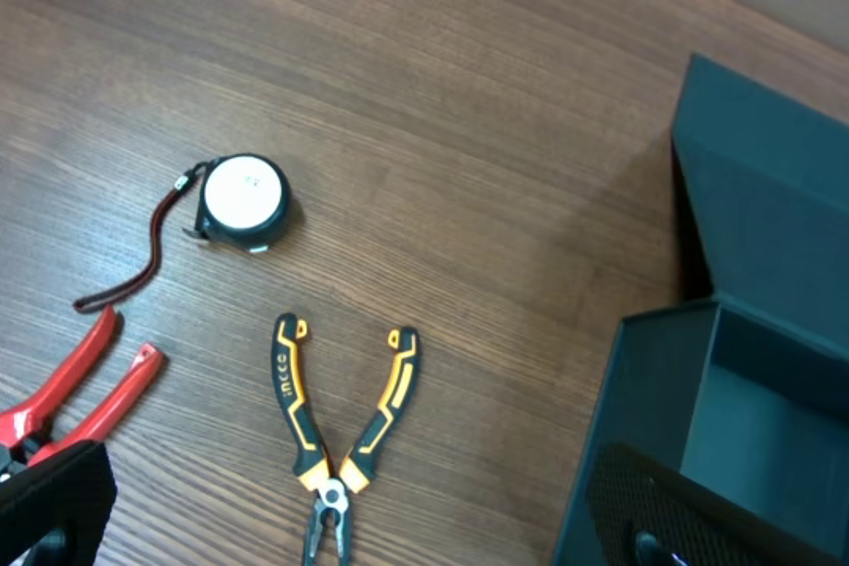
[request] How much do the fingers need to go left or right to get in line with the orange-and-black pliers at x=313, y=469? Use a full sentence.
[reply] The lateral offset of the orange-and-black pliers at x=313, y=469 from the gripper fingertips is 2.3 centimeters to the left.
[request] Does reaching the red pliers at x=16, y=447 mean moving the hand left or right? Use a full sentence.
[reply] Measured against the claw, the red pliers at x=16, y=447 lie left.
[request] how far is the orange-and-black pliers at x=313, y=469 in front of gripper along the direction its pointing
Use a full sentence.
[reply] Measured along the approach axis, the fingertips are short of the orange-and-black pliers at x=313, y=469 by 14.4 centimeters.
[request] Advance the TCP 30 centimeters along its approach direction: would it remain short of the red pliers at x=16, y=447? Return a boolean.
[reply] False
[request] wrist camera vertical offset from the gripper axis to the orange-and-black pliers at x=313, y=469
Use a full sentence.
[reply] According to the wrist camera, the orange-and-black pliers at x=313, y=469 sit relative to the claw's center line at 15.0 centimeters down.
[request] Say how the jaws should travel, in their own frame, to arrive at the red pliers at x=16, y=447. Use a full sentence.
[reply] The fingertips will meet the red pliers at x=16, y=447 after a gripper-frame move of 18.5 centimeters to the left, 12.9 centimeters down and 13.8 centimeters forward.
